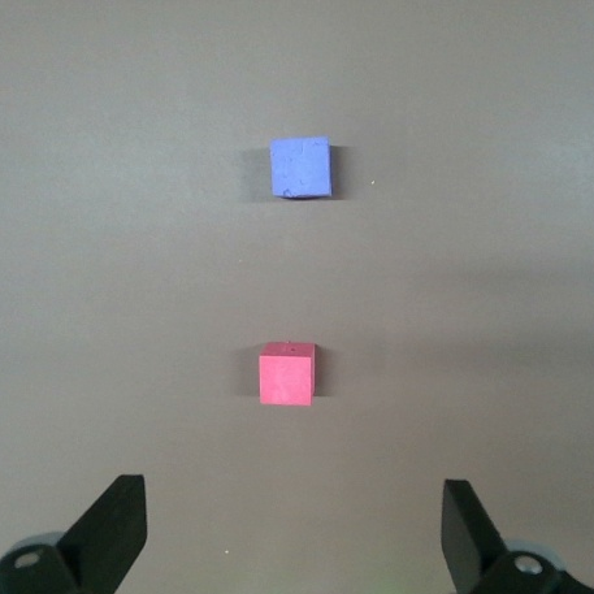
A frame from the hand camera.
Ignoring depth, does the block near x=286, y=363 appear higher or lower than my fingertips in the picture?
higher
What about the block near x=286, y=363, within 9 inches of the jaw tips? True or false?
false
